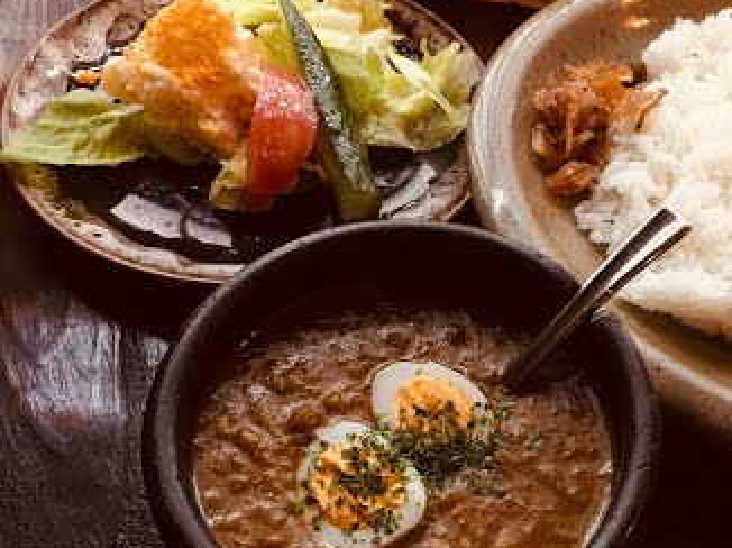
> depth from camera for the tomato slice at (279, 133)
59.6 cm
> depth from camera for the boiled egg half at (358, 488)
48.2 cm
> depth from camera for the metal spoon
49.6 cm
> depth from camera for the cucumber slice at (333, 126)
61.5 cm
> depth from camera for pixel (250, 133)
59.8 cm
